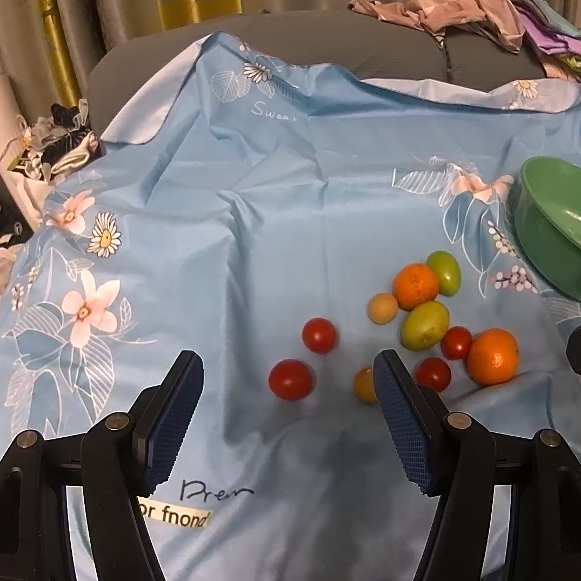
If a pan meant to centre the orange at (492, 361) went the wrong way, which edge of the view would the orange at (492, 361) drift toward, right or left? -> right
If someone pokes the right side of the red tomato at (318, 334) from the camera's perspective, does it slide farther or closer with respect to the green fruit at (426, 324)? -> farther
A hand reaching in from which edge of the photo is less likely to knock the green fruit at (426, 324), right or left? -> left
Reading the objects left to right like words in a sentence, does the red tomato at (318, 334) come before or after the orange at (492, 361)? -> before
